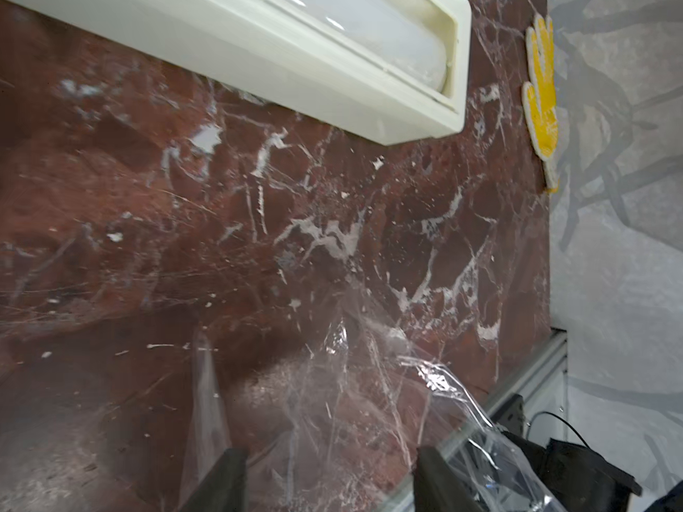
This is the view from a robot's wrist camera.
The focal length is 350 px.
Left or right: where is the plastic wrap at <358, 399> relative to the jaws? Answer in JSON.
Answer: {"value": "right"}
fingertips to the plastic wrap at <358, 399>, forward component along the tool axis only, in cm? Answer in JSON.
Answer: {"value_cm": 17.6}
